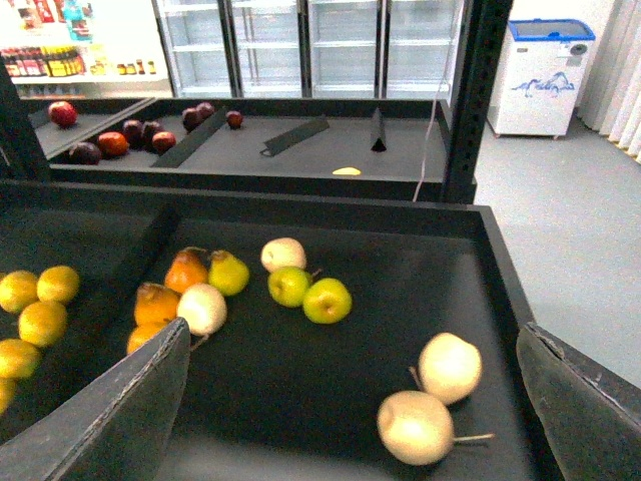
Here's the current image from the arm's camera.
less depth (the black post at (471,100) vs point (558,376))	point (558,376)
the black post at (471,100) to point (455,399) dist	52.1 centimetres
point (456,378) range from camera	50.4 centimetres
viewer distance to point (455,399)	51.3 centimetres
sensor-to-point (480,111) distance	74.2 centimetres
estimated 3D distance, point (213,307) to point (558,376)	60.4 centimetres
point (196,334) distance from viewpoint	63.4 centimetres
